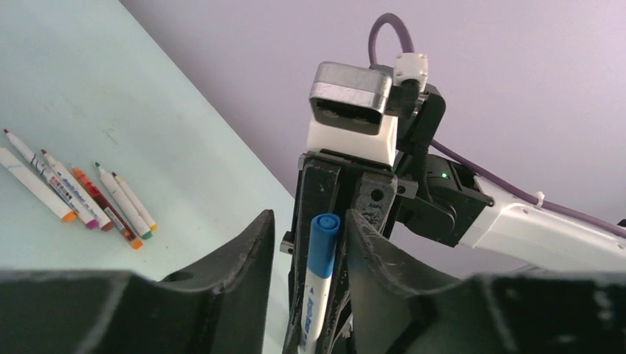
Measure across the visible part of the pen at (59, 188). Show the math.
Physical size ~ 13.4 cm
Opposite edges: (5, 129), (95, 227)
Apparent size = sqrt((95 - 5)**2 + (227 - 129)**2) = 133 px
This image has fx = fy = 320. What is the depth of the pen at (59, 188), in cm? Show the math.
Distance = focal length * physical size / apparent size = 320 * 13.4 / 133 = 32.2 cm
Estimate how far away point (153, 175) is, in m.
0.440
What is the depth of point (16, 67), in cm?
37.5
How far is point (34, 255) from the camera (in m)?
0.291
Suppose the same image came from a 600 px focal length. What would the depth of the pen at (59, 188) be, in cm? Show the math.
Distance = focal length * physical size / apparent size = 600 * 13.4 / 133 = 60.5 cm
